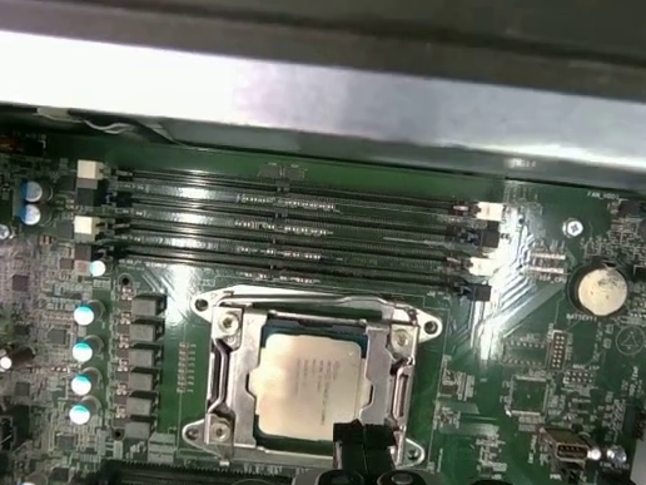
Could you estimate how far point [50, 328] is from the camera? 20.7 centimeters
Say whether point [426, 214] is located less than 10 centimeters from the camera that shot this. No
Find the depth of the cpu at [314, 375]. 20.0 centimeters
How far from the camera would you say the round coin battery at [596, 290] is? 19.7 centimeters
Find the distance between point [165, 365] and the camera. 20.8 centimeters
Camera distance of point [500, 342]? 20.6 centimeters
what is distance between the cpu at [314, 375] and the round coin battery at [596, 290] 12.0 centimeters
